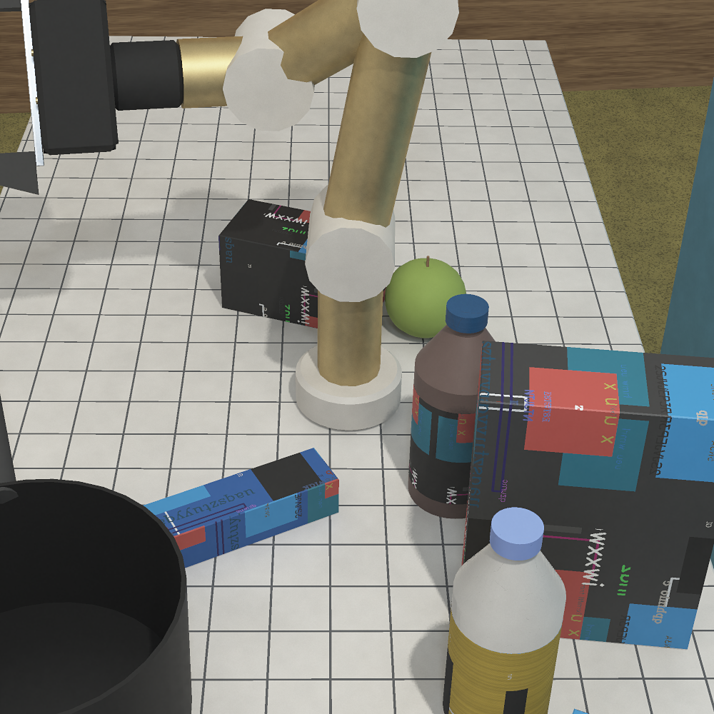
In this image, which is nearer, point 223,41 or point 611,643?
point 611,643

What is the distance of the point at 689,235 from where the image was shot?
189.4 centimetres

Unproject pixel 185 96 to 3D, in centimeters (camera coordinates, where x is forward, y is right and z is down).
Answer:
(98.7, -12.6, -19.3)

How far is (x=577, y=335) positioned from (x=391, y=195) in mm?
296

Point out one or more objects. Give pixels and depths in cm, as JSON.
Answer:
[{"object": "box", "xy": [602, 480], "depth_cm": 83.4}]

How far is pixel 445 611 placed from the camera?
0.942 metres

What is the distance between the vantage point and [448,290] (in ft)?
3.817

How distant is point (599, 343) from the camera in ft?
3.939

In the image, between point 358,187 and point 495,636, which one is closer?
point 495,636

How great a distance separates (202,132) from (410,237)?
0.315 meters

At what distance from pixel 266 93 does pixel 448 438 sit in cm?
28.8

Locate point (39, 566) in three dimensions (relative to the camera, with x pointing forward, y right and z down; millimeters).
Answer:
(915, -218, 144)

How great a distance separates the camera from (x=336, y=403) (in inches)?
42.37

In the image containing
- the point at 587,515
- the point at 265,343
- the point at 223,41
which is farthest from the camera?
the point at 265,343

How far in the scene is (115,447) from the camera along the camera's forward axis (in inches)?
42.34

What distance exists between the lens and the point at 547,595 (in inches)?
30.40

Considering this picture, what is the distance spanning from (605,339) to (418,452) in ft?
0.943

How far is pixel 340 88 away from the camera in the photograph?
5.272 feet
